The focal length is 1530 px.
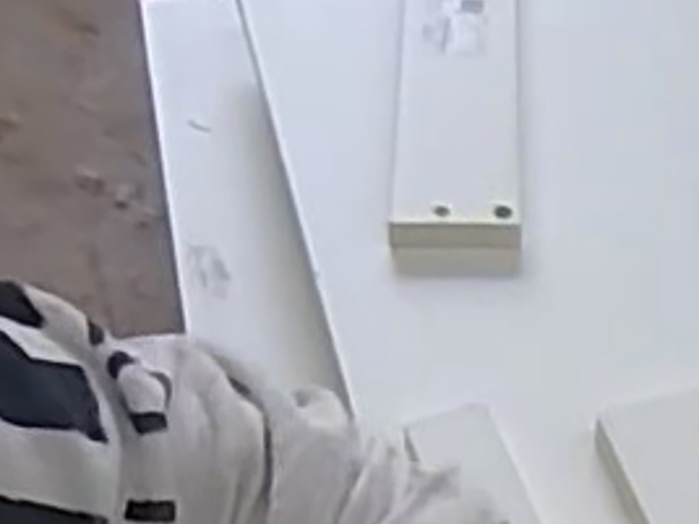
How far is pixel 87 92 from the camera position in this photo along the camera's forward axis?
118.2 cm

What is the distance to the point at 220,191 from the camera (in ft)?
3.048

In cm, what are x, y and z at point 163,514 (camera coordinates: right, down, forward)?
(-4.6, 6.3, 38.2)

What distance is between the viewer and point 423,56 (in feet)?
2.875

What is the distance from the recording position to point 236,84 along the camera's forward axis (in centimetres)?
94.1

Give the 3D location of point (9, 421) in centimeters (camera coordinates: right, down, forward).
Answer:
(-7.9, 3.7, 36.4)

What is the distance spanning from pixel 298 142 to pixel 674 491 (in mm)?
319

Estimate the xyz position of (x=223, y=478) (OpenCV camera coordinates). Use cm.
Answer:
(-3.2, 5.6, 39.8)

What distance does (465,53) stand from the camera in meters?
0.878

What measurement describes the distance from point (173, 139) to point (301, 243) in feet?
0.500

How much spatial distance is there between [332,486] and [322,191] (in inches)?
18.27

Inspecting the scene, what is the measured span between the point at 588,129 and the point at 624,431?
233 millimetres

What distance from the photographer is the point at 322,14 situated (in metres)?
0.931

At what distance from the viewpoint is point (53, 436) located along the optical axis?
0.370m

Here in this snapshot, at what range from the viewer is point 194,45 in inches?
39.37

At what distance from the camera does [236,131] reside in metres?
0.932

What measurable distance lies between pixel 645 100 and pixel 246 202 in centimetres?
24.0
